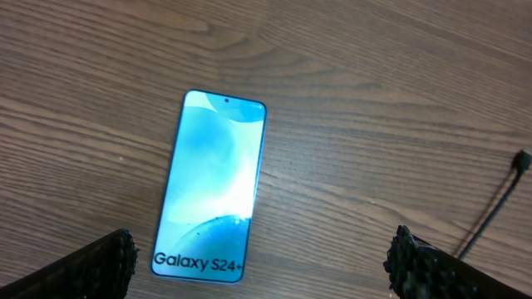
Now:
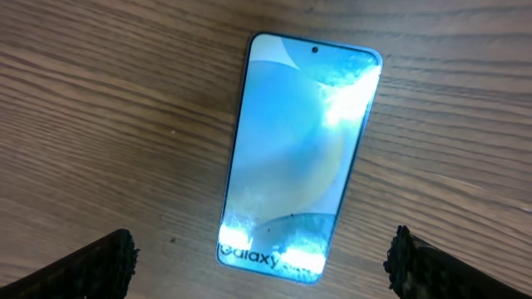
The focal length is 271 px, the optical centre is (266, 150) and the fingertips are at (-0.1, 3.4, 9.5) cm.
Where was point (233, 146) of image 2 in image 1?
[170, 166]
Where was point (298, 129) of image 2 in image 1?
[218, 151]
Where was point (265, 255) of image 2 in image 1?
[195, 259]
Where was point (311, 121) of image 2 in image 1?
[227, 146]
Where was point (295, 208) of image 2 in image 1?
[218, 212]
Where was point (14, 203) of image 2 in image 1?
out of view
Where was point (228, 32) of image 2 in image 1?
[169, 90]
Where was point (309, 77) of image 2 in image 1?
[224, 117]
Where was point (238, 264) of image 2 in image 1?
[170, 272]
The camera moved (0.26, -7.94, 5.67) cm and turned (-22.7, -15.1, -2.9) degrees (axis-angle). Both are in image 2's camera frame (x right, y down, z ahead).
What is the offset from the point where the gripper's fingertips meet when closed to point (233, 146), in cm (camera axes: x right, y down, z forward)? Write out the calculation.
Same point in image 1: (170, 166)
Lens distortion: small
Without the rotation = (170, 166) rotated by (22.7, 15.1, 2.9) degrees = (245, 53)
Parallax in y = 53 - 146 = -93 px
Pixels from centre = 53 - 150 = -97 px
Depth = (focal length * move down - pixels from centre * move ahead) / parallax = (271 * (-7.94) - (-97) * 5.67) / (-93) = (-2151.74 - (-549.99)) / (-93) = -1601.75 / (-93) = 17.2 cm
Right of the camera = (x - centre x) * depth / focal length = (233 - 266) * 17.2 / 271 = -2.1 cm
Down from the camera = (y - centre y) * depth / focal length = (146 - 150) * 17.2 / 271 = -0.3 cm
From the fingertips = (right, down, depth) - fingertips = (-2.1, -0.3, 17.2) - (-0.1, 3.4, 9.5) = (-2.0, -3.7, 7.7) cm
Between the fingers? no
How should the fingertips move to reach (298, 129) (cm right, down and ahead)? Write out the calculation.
Same point in image 1: (218, 151)
Lens distortion: small
Without the rotation = (218, 151) rotated by (22.7, 15.1, 2.9) degrees = (293, 37)
Parallax in y = 37 - 129 = -92 px
Pixels from centre = 37 - 150 = -113 px
Depth = (focal length * move down - pixels from centre * move ahead) / parallax = (271 * (-7.94) - (-113) * 5.67) / (-92) = (-2151.74 - (-640.71)) / (-92) = -1511.03 / (-92) = 16.4 cm
Right of the camera = (x - centre x) * depth / focal length = (298 - 266) * 16.4 / 271 = 1.9 cm
Down from the camera = (y - centre y) * depth / focal length = (129 - 150) * 16.4 / 271 = -1.3 cm
From the fingertips = (right, down, depth) - fingertips = (1.9, -1.3, 16.4) - (-0.1, 3.4, 9.5) = (2.0, -4.7, 6.9) cm
Between the fingers? no
